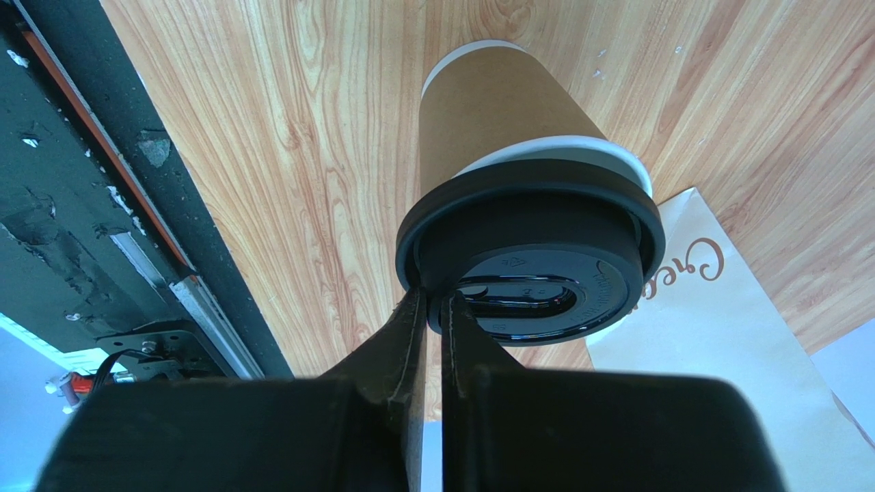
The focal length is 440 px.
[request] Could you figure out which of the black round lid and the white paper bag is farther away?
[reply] the white paper bag
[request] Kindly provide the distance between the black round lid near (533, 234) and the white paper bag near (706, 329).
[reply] 198 millimeters
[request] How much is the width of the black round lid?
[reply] 85 millimeters
